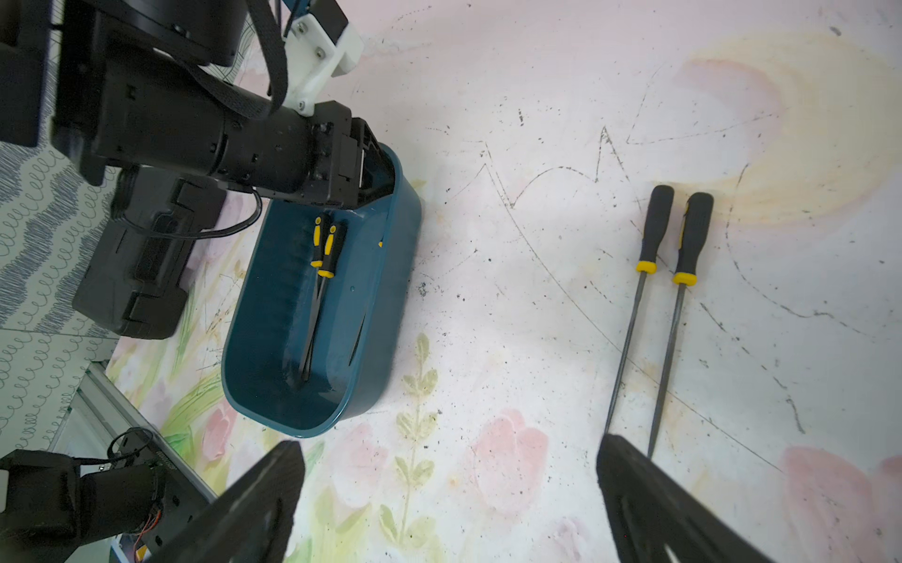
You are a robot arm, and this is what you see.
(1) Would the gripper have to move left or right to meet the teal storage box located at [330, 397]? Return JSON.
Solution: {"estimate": "left"}
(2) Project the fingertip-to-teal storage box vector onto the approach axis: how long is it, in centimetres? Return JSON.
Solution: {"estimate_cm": 16.8}
